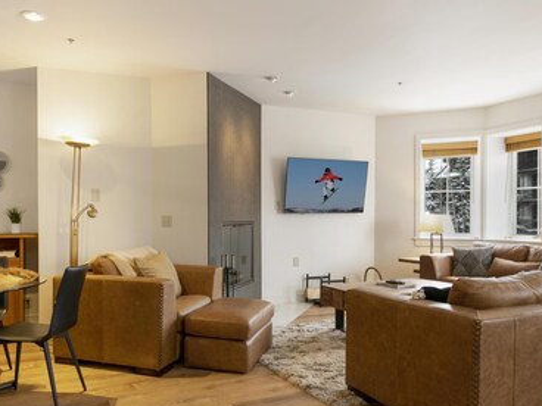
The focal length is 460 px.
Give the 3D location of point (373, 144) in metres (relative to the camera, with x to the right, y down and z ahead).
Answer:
(1.48, -0.84, 6.92)

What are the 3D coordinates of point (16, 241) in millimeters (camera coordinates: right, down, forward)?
(-2644, 407, 4680)

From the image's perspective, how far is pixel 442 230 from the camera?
20.0ft

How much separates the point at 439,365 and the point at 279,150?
4.37 meters

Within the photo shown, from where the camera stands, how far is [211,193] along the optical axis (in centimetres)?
469

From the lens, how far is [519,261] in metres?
5.45

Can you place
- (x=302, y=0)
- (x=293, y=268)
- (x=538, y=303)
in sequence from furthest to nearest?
1. (x=293, y=268)
2. (x=302, y=0)
3. (x=538, y=303)

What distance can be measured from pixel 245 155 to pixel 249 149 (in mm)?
168

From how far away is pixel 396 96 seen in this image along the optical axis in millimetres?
5799

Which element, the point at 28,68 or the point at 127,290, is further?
the point at 28,68

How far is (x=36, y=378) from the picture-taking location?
10.6 feet

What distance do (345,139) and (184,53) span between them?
3203 mm

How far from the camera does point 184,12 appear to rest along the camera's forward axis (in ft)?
10.8

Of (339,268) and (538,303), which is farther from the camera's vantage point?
(339,268)

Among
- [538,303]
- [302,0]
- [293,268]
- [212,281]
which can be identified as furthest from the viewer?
[293,268]

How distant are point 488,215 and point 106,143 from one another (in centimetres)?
497

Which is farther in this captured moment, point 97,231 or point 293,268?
point 293,268

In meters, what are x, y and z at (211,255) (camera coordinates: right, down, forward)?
(-0.61, 0.54, 4.68)

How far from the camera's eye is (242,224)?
18.0 ft

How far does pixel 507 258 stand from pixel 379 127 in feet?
8.29

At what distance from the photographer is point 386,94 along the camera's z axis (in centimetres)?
573

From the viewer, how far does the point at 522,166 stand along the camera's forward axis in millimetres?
6296

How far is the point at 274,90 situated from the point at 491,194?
3.30 meters
